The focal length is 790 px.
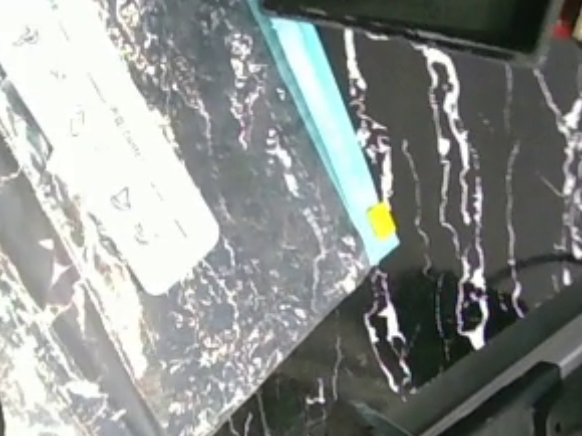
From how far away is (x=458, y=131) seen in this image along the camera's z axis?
36.7cm

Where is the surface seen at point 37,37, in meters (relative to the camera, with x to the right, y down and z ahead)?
(-0.072, -0.051, 0.221)

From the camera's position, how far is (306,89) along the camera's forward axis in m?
0.298

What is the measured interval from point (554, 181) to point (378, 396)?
0.161 m

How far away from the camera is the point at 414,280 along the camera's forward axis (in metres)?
0.352

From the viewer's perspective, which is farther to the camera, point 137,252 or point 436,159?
point 436,159

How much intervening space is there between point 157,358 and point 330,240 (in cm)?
9.0

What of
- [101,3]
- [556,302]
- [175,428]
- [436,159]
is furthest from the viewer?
[556,302]

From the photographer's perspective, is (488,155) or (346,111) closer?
(346,111)

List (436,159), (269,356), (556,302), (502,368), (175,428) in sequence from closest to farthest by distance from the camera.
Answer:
(175,428) < (269,356) < (436,159) < (502,368) < (556,302)

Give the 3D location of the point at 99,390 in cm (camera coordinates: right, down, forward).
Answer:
(-6.1, 5.5, 24.0)

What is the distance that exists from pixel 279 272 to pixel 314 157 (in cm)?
4.5

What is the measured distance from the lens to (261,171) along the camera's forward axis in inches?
11.21

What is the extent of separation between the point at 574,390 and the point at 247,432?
232mm

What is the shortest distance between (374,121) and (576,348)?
21.9cm

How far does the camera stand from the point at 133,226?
0.247m

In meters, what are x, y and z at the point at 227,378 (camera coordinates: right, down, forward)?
(-0.023, 0.058, 0.279)

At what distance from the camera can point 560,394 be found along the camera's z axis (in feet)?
1.431

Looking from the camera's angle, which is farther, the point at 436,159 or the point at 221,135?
the point at 436,159

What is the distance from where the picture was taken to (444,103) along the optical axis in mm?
358

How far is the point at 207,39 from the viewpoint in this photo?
0.265 meters

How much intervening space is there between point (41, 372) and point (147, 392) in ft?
0.134

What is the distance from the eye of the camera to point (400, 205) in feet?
1.121
